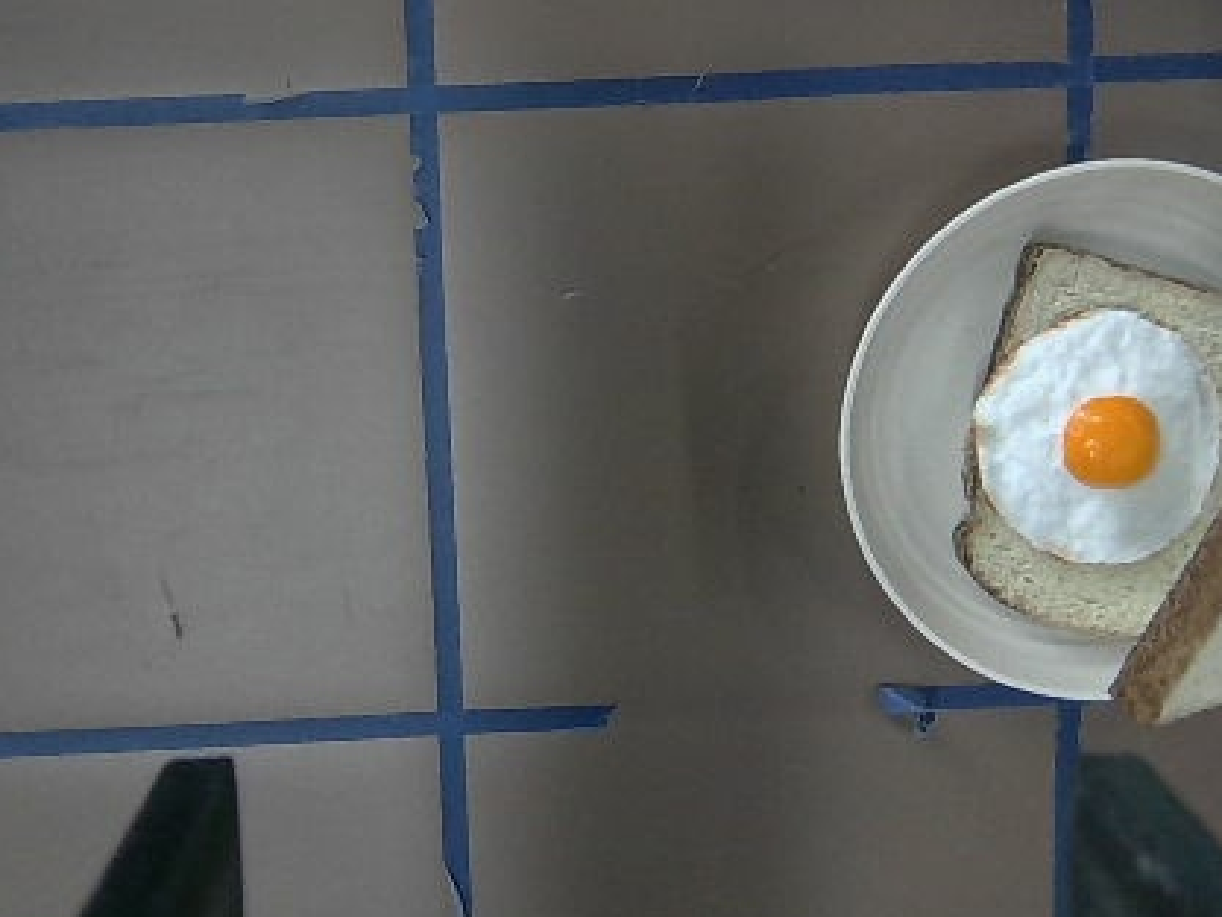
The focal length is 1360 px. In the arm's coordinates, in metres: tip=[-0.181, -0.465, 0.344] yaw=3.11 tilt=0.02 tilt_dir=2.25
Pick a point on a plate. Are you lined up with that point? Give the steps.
Plate: at (1167, 218)
Going straight down, the gripper lands at: (554, 341)
Gap right in the picture ≈ 0.223 m
Gap up in the picture ≈ 0.045 m
Picture right, in the arm's axes = (cos(yaw), sin(yaw)) = (cos(3.11), sin(3.11)) = (-1.000, 0.032)
Picture up, in the arm's axes = (-sin(yaw), cos(yaw)) = (-0.032, -1.000)
Move = gap right × picture right + gap up × picture up = 0.223 × (-1.000, 0.032) + 0.045 × (-0.032, -1.000) = (-0.224, -0.038) m
Target = tip + move = (-0.181, -0.465) + (-0.224, -0.038) = (-0.405, -0.503) m
Distance to move = √((-0.224)² + (-0.038)²) = 0.227 m
Lined up (within 0.02 m)? 0.227 ≥ 0.02, so no
